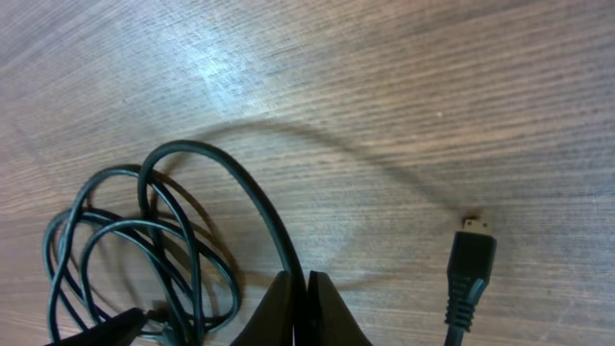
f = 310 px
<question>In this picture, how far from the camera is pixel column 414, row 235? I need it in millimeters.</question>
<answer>148</answer>
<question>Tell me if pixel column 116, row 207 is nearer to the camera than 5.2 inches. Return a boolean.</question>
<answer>false</answer>
